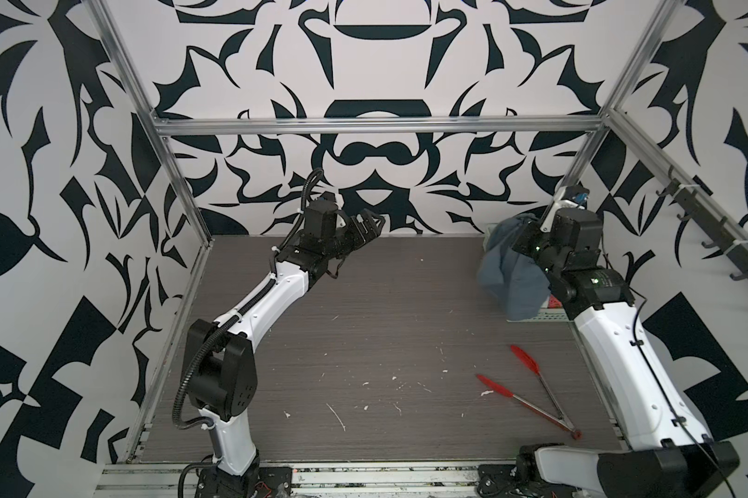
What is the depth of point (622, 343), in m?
0.45
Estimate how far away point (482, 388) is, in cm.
88.7
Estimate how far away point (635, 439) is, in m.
0.43
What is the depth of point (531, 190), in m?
1.15
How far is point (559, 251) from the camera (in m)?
0.56
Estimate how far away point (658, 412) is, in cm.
40.9
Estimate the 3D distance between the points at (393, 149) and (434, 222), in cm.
33.5
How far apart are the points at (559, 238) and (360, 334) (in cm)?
58.9
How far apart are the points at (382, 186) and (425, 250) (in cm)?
28.5
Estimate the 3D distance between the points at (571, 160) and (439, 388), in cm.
78.3
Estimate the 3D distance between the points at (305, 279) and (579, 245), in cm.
43.6
